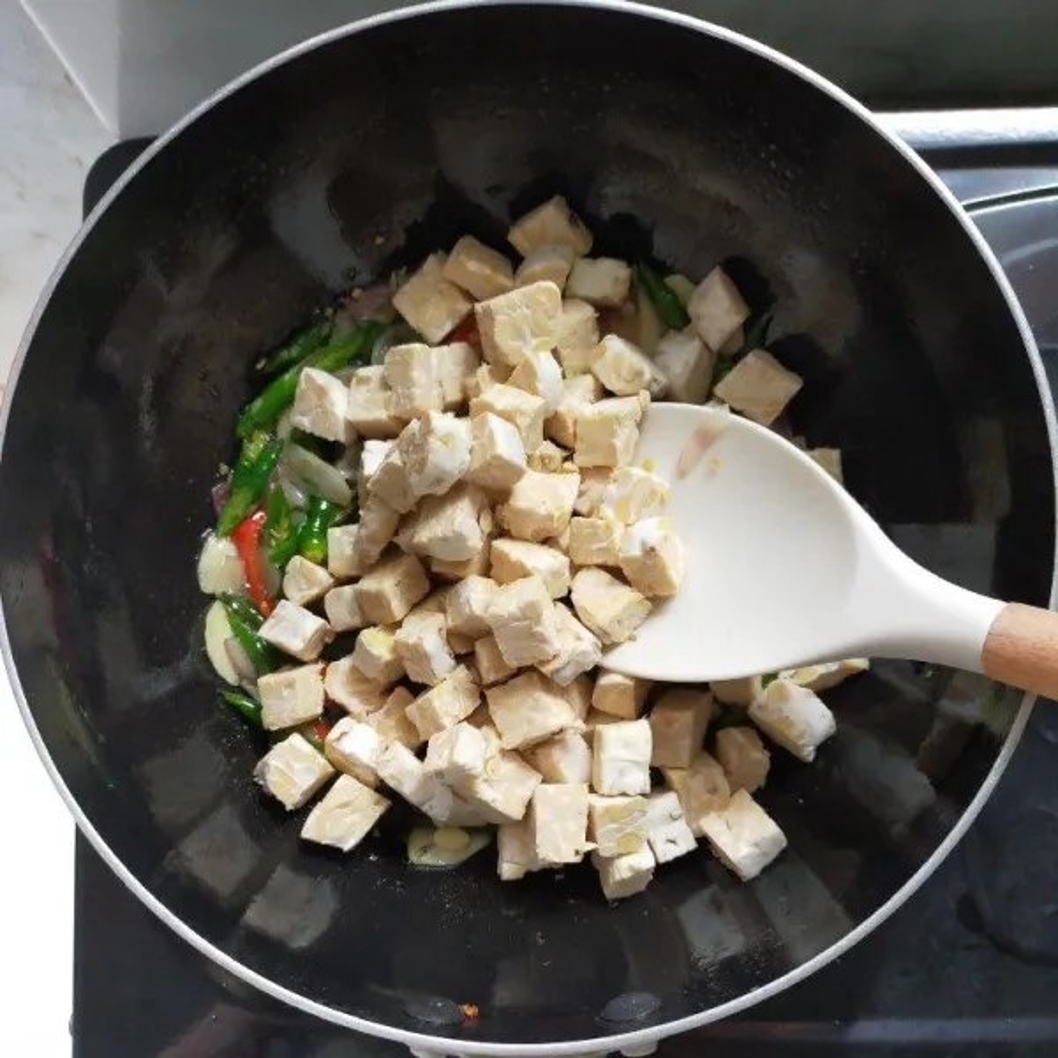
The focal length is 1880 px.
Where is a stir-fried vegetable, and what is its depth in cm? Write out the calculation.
Position in the image: (291, 374)
Edges: (237, 427), (379, 323)
Size in pixels = √((379 − 237)² + (427 − 323)²) = 176 px
Actual size ≈ 5.2 cm
Distance from the camera = focal length × actual size ÷ size in pixels = 1880 × 5.2 ÷ 176 = 55.5 cm
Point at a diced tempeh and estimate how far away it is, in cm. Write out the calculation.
Position in the image: (432, 300)
Edges: (424, 261), (439, 341)
Size in pixels = √((439 − 424)² + (341 − 261)²) = 81 px
Actual size ≈ 2.3 cm
Distance from the camera = focal length × actual size ÷ size in pixels = 1880 × 2.3 ÷ 81 = 53.4 cm
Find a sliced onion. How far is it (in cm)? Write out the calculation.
Position in the image: (445, 845)
Edges: (408, 850), (491, 840)
Size in pixels = √((491 − 408)² + (850 − 840)²) = 84 px
Actual size ≈ 2.3 cm
Distance from the camera = focal length × actual size ÷ size in pixels = 1880 × 2.3 ÷ 84 = 51.5 cm
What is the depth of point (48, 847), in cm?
56.4
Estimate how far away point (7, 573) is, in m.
0.482
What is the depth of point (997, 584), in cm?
48.6
